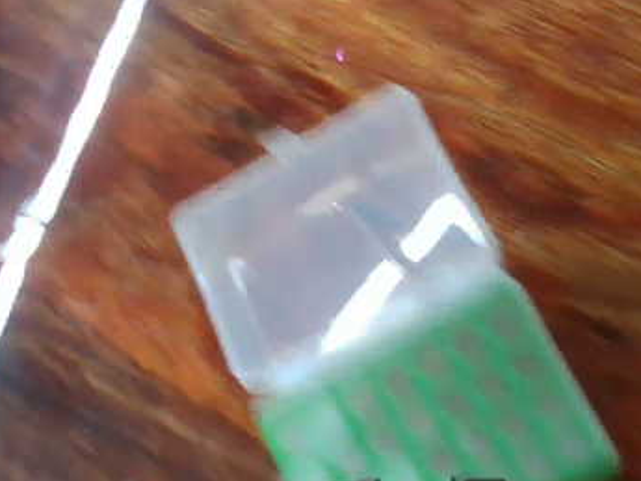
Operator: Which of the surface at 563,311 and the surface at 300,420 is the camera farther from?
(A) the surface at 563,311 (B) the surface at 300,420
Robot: A
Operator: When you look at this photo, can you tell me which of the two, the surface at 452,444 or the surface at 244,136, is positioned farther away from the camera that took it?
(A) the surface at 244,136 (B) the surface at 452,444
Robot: A
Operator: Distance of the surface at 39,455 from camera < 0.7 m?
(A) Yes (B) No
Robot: A
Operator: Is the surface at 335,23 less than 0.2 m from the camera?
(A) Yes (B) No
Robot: B
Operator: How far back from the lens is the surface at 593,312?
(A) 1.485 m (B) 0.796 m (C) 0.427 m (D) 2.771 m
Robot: C
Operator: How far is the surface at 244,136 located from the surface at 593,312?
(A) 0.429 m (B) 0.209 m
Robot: B
